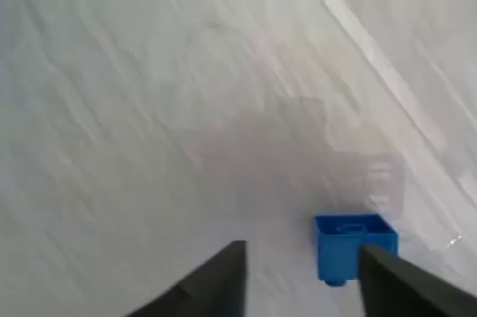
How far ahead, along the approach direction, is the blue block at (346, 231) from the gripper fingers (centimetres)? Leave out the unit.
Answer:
3.9
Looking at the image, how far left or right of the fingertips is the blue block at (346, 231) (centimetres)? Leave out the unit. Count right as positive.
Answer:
2.1
